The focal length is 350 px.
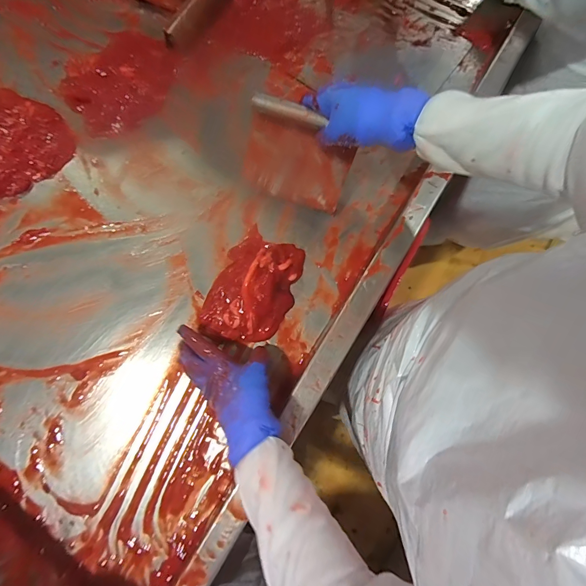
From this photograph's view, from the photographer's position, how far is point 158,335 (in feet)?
1.78

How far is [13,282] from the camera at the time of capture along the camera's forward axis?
1.844 ft

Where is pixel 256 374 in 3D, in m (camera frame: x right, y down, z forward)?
(-0.046, 0.100, 0.439)

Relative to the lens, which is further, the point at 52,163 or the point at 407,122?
the point at 52,163

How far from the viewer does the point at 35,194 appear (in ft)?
1.95

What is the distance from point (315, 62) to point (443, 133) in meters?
0.41

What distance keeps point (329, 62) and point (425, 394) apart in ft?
2.16

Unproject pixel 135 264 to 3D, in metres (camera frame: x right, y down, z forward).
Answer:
(-0.250, -0.045, 0.564)

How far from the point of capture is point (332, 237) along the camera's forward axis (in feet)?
1.88

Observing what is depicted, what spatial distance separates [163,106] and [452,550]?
702mm

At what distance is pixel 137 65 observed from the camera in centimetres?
62.2

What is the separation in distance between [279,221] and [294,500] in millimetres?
391

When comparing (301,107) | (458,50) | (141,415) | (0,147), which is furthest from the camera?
(458,50)

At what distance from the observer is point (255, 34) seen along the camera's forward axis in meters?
0.66

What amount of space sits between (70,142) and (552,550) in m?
0.76

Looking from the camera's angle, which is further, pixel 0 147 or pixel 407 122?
pixel 0 147

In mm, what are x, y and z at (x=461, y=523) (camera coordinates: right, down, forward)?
(70, 95, 147)

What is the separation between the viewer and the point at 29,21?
65.1 cm

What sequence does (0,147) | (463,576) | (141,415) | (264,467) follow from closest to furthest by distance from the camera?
(463,576) < (264,467) < (141,415) < (0,147)

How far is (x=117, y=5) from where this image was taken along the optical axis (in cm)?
66.2

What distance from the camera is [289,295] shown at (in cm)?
54.9

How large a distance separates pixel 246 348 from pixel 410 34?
642 mm

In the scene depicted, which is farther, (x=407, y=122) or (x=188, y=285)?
(x=188, y=285)
